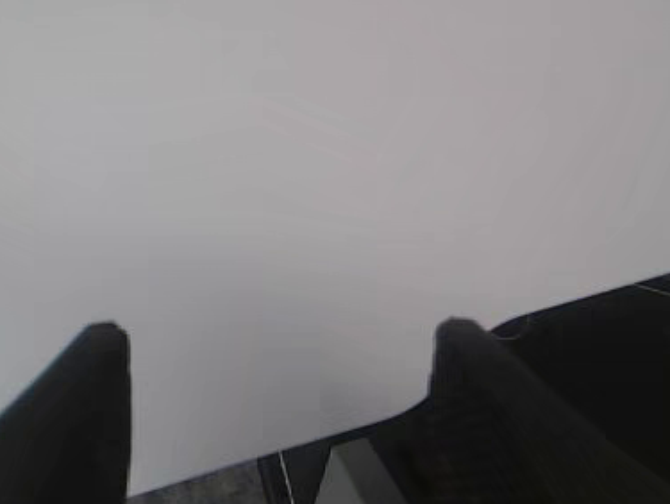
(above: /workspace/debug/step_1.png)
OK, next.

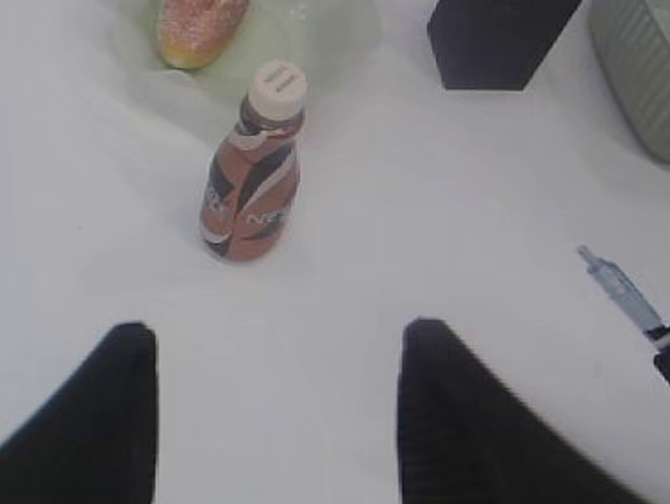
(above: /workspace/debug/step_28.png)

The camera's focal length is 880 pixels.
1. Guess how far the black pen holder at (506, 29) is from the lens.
Estimated at 66.3 centimeters.
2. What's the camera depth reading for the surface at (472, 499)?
9.0 centimeters, roughly.
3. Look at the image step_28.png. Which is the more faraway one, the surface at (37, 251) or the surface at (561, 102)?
The surface at (561, 102) sits farther back.
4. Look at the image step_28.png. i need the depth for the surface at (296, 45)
The surface at (296, 45) sits about 70.5 centimeters away.
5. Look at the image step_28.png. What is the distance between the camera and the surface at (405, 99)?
The camera is 70.5 centimeters from the surface at (405, 99).
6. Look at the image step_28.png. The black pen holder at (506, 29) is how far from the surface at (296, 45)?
roughly 16.6 centimeters
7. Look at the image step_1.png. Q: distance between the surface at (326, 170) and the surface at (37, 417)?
The distance is about 27.5 centimeters.
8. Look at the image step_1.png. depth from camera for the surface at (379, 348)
Approximately 36.8 centimeters.
